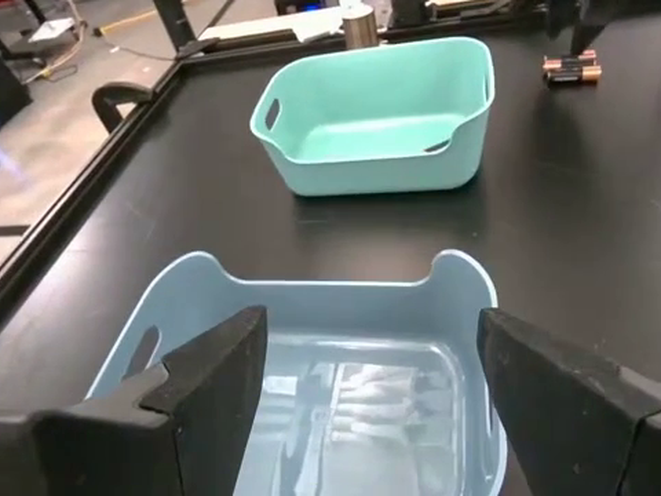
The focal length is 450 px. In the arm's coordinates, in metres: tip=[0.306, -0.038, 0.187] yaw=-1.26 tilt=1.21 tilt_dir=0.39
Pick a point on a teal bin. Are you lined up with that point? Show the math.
Teal bin: at (379, 95)
Where the gripper would land if lowered straight down: below the picture
Offset right in the picture ≈ 0.018 m
Offset up in the picture ≈ 0.424 m
Picture right, in the arm's axes = (cos(yaw), sin(yaw)) = (cos(-1.26), sin(-1.26)) = (0.306, -0.952)
Picture up, in the arm's axes = (-sin(yaw), cos(yaw)) = (0.952, 0.306)
Move = offset right × picture right + offset up × picture up = 0.018 × (0.306, -0.952) + 0.424 × (0.952, 0.306) = (0.409, 0.113) m
Target = tip + move = (0.306, -0.038) + (0.409, 0.113) = (0.715, 0.075) m
Length of the move = √(0.409² + 0.113²) = 0.424 m
Lined up (within 0.02 m)? 0.424 ≥ 0.02, so no
